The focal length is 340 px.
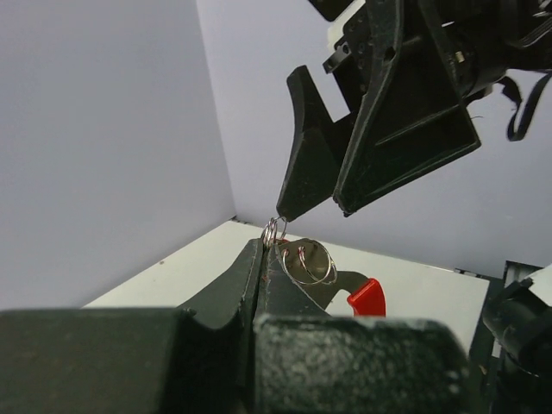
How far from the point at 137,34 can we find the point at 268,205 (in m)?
0.535

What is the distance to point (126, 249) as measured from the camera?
80.2cm

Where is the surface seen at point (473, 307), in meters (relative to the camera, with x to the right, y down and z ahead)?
(0.346, 0.168, 0.585)

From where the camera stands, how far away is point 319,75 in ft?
2.440

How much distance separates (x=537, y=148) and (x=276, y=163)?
0.562 metres

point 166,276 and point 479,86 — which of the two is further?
point 166,276

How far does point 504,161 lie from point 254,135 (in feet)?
1.905

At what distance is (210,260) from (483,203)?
0.615m

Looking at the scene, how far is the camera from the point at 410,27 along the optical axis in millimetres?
168

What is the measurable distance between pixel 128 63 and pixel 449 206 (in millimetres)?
745

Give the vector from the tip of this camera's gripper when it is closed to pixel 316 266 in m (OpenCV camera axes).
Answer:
(0.024, 0.008, 0.005)

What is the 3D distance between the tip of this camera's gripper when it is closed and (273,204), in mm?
837

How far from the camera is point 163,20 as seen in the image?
78.1cm

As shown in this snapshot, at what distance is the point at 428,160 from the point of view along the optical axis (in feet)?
0.583

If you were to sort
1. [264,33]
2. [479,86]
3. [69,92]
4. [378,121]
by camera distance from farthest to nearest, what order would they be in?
[264,33], [69,92], [479,86], [378,121]

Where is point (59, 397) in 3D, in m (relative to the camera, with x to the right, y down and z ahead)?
(-0.018, 0.016, 0.029)

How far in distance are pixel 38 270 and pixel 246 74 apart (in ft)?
2.092

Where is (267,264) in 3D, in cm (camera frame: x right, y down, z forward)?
(-0.2, 1.8, 11.4)

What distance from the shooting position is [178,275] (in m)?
0.800

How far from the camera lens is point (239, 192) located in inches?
41.44

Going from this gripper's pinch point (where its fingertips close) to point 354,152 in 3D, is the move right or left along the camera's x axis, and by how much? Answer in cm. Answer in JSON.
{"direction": "right", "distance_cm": 4.6}

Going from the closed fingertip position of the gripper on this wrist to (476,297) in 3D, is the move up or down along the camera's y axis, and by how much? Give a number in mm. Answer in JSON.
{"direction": "down", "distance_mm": 140}

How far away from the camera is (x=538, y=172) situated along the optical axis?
58.0 cm

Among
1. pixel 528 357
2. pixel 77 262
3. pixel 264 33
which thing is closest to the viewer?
pixel 528 357

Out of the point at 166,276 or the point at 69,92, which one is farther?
the point at 166,276

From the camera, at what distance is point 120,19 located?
0.700m

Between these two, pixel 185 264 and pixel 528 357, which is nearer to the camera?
pixel 528 357
